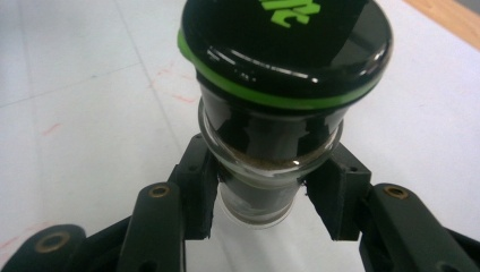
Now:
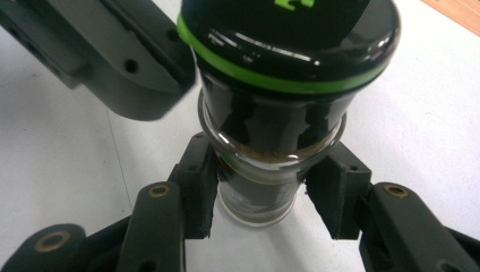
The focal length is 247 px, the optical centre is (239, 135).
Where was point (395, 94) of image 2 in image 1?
[395, 91]
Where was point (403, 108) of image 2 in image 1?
[402, 102]
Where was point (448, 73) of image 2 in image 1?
[439, 72]
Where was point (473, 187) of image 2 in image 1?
[458, 164]
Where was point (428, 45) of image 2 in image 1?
[422, 49]
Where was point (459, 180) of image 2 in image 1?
[447, 159]
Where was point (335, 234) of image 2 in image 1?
on the gripper
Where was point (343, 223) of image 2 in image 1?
on the gripper
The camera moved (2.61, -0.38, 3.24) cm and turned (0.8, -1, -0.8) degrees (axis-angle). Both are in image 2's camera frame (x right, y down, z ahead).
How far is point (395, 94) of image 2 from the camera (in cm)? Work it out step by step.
In image 1: (395, 91)
Lens distortion: small
Without the rotation = (395, 91) rotated by (-0.8, 1, 0.8) degrees = (401, 96)
Shift in x = 401 − 395 = 6 px, too small to triangulate
Depth ≈ 17.2 cm
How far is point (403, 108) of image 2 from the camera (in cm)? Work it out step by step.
In image 1: (402, 102)
Lens distortion: small
Without the rotation = (402, 102) rotated by (-0.8, 1, 0.8) degrees = (408, 107)
Shift in x = 408 − 403 = 5 px, too small to triangulate
Depth ≈ 16.6 cm
